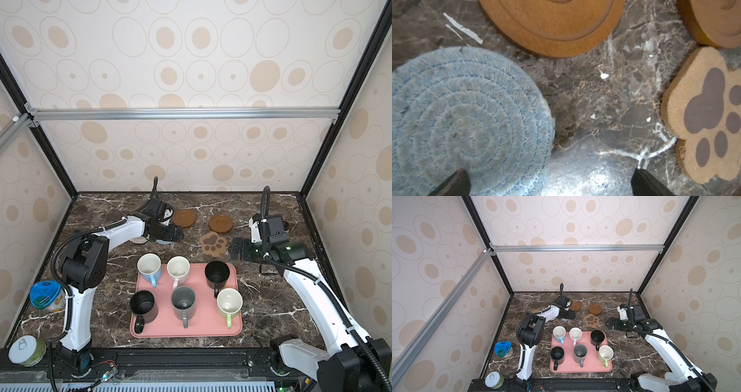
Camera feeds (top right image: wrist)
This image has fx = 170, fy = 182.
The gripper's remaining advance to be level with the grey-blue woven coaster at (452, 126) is 1.5 cm.
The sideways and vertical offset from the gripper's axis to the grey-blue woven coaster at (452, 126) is 5.6 cm left and 2.5 cm up.
